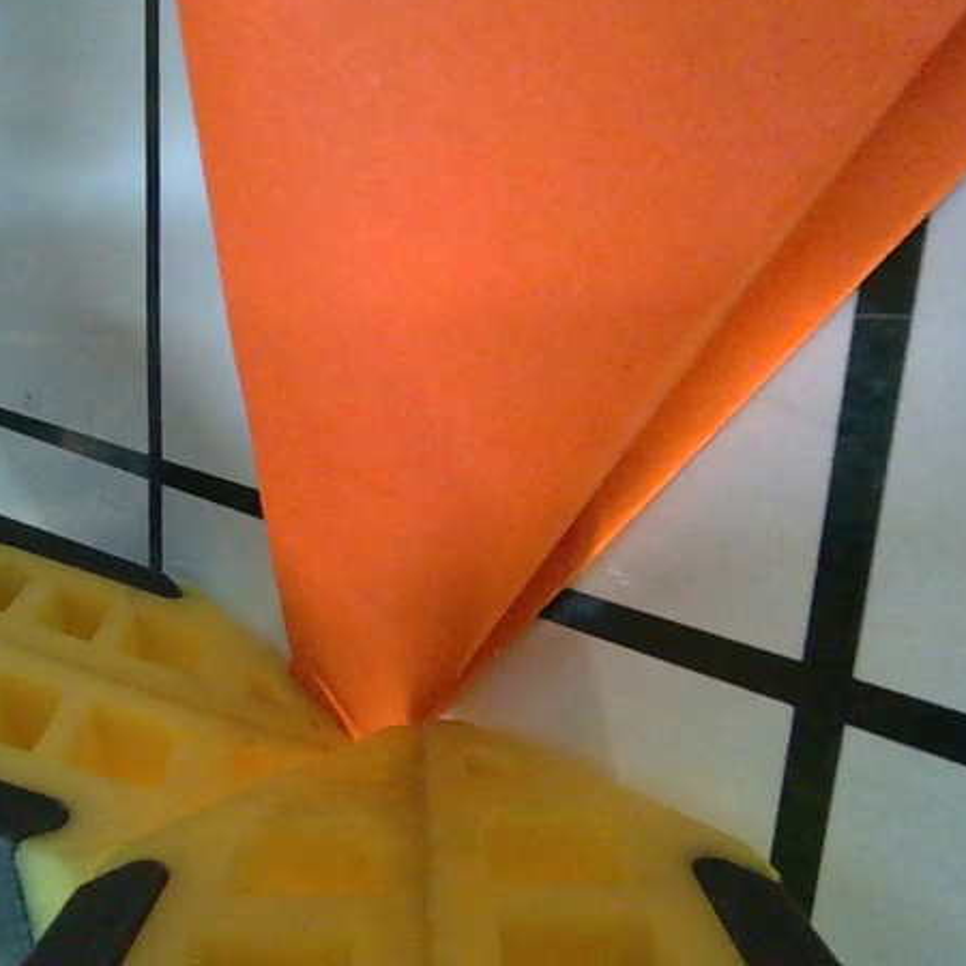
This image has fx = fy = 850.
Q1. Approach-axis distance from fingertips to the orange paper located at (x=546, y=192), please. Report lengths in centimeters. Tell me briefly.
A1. Close to 1.1 cm.

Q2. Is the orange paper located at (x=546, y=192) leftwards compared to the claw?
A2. Nope

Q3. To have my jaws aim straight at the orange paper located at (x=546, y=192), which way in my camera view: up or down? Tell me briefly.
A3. Direction: up.

